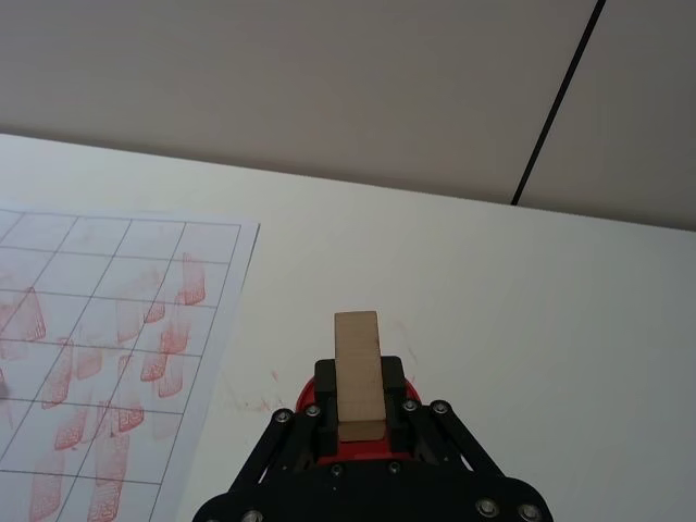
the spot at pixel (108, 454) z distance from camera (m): 0.208
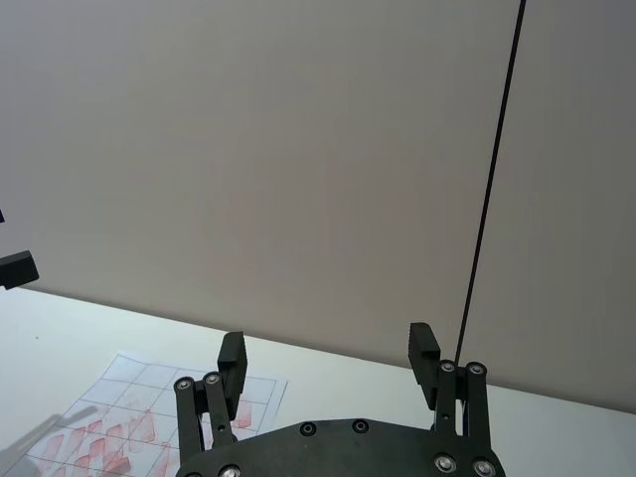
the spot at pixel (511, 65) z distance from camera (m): 0.312
